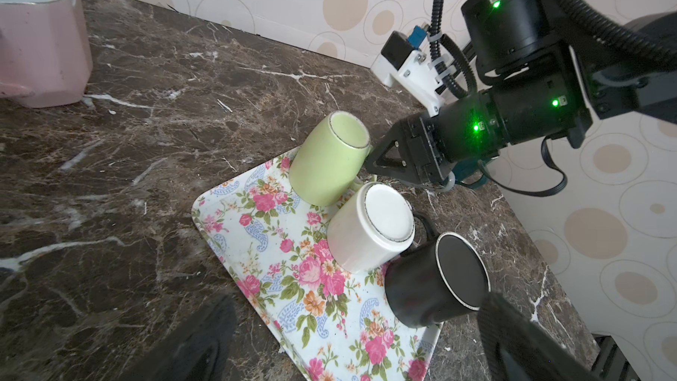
To close up the packing gap between the gripper and the black mug near <437, 282>, which direction should the black mug near <437, 282> be pushed, as seen from the camera, left or right? -> Left.
In OpenGL-style texture coordinates with v = 0 at the bottom of the image, which has the greater v, the black mug near <437, 282> or the pale green mug near <329, 163>? -> The pale green mug.
Pick the item nearer the photo's left edge: the black mug near <437, 282> or the pale green mug near <329, 163>? -> The pale green mug.
